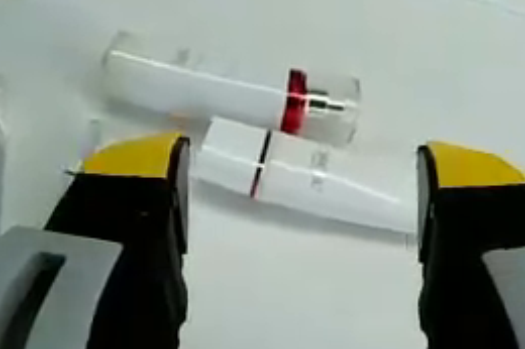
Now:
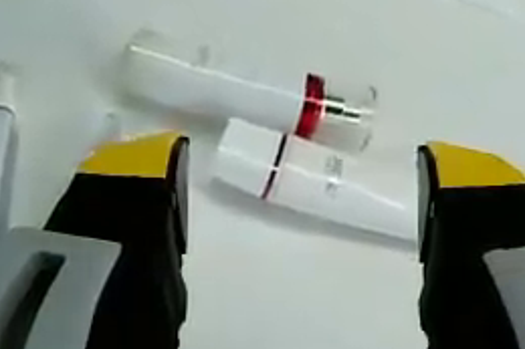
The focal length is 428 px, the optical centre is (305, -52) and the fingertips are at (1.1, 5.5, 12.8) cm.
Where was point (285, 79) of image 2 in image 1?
[268, 76]
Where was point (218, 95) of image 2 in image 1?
[201, 95]
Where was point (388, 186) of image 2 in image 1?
[376, 178]
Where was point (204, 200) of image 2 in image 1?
[193, 201]
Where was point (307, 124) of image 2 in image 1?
[292, 119]
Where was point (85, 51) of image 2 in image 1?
[69, 58]
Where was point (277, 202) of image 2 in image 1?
[266, 200]
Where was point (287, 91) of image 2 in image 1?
[270, 88]
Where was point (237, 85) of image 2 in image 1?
[219, 84]
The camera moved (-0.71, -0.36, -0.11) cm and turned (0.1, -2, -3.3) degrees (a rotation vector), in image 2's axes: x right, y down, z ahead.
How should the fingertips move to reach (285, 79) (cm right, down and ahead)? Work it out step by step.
In image 1: (268, 76)
Lens distortion: too large to triangulate
Depth by eye ≈ 26.1 cm
Right of the camera ≈ -1.2 cm
Down from the camera ≈ 8.3 cm
Offset = (right, down, depth) − fingertips = (-1.2, 8.3, 26.1) − (1.1, 5.5, 12.8) = (-2.3, 2.8, 13.3) cm
Is that point where the fingertips would close? no
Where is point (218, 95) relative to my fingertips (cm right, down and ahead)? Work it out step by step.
In image 1: (201, 95)
Lens distortion: too large to triangulate
Depth by eye ≈ 24.7 cm
Right of the camera ≈ -5.3 cm
Down from the camera ≈ 9.0 cm
Offset = (right, down, depth) − fingertips = (-5.3, 9.0, 24.7) − (1.1, 5.5, 12.8) = (-6.4, 3.5, 11.9) cm
Is that point where the fingertips would close? no
